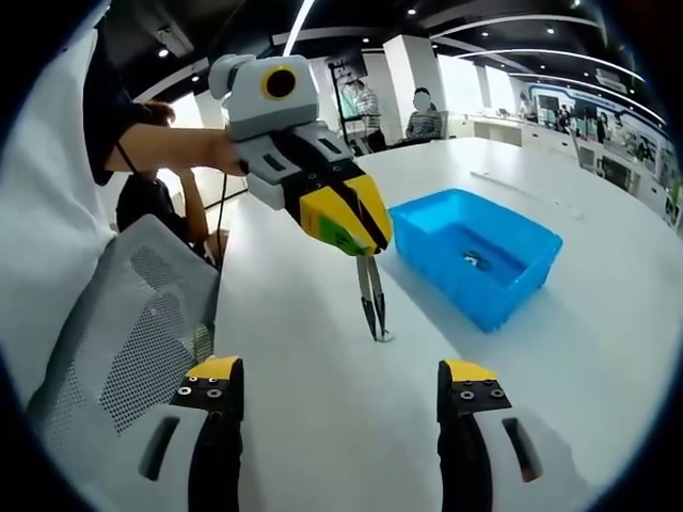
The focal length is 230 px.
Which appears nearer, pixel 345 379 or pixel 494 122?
pixel 345 379

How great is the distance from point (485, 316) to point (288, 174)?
0.572 ft

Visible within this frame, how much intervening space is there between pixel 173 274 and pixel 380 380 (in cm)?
28.8

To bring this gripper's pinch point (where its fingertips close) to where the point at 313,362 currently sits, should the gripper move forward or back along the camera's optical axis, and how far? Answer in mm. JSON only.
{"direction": "forward", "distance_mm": 46}

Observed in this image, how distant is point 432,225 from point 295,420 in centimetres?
26.3

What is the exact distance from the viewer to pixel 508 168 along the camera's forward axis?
0.464 meters

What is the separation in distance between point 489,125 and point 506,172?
2.842m

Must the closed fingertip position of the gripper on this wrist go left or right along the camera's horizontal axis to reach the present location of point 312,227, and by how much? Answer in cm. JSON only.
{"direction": "left", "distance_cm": 2.2}

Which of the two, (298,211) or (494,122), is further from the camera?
(494,122)

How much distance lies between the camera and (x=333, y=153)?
0.151 m

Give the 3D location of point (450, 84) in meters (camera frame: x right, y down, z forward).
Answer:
(2.227, -3.643, 3.189)

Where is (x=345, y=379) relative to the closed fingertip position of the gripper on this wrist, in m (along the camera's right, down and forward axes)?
(-0.002, 0.028, 0.028)

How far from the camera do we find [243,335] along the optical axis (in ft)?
0.682

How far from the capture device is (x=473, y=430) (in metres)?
0.064

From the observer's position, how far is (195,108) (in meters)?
2.792

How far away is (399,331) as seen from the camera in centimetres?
17.9

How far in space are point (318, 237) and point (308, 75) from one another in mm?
130

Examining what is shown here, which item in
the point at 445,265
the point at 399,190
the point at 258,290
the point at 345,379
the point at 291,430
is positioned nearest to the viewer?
the point at 291,430

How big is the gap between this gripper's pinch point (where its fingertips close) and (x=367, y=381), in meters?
0.038

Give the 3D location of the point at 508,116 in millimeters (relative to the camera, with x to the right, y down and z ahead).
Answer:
(3588, -3128, 3123)

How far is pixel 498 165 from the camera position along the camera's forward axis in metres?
0.484

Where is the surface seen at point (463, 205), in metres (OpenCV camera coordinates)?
(0.161, -0.074, 0.264)

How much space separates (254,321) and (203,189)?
4518 mm

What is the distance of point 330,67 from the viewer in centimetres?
142.3

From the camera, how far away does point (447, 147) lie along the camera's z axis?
727 millimetres

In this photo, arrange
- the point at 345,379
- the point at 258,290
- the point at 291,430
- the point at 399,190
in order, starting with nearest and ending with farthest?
the point at 291,430
the point at 345,379
the point at 258,290
the point at 399,190

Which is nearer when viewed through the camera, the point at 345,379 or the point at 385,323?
the point at 345,379
